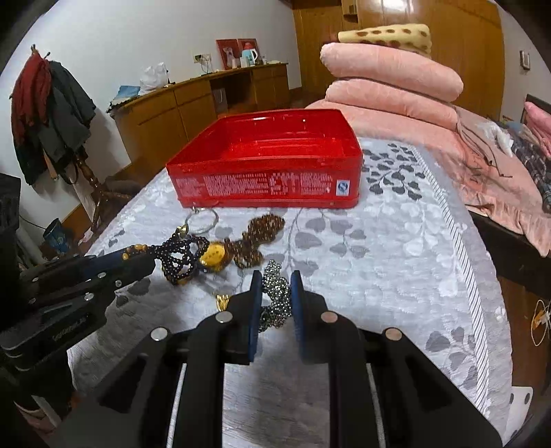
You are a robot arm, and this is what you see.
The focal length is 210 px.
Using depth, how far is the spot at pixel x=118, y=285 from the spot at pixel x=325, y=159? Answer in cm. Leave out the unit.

21.3

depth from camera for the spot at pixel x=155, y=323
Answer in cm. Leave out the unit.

16.1

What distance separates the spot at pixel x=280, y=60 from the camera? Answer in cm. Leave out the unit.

267.8

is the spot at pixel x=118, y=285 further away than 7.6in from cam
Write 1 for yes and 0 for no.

0

